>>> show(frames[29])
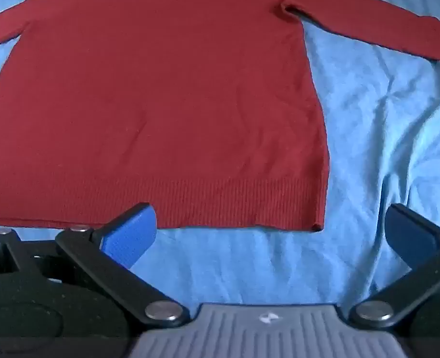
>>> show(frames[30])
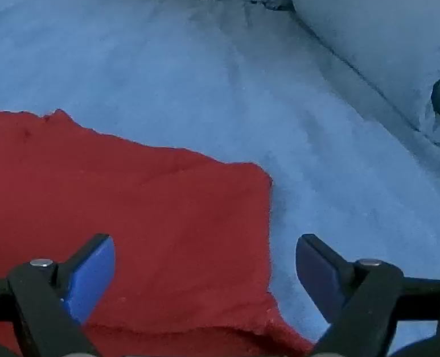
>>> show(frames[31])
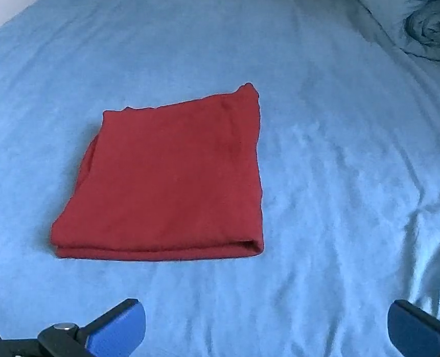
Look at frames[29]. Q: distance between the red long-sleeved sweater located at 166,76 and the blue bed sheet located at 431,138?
~0.360m

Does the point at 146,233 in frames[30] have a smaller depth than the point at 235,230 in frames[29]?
Yes

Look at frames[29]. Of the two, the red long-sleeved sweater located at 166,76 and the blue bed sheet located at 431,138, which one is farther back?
The red long-sleeved sweater

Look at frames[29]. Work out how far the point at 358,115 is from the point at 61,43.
~0.484m

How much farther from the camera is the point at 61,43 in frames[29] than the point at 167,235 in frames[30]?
0.281m

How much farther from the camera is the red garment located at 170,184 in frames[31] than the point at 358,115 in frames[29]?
0.071m

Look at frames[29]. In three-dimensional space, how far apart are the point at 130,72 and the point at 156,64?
~0.038m

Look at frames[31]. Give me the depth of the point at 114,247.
~0.419m

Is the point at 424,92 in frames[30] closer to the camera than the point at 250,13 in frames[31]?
Yes

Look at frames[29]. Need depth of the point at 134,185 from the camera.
~0.371m

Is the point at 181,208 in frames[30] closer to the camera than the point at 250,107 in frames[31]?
Yes

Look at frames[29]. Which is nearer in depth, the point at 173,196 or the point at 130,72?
The point at 173,196

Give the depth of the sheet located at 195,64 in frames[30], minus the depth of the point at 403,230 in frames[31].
0.157m

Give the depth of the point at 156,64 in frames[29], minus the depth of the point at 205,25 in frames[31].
-0.475m

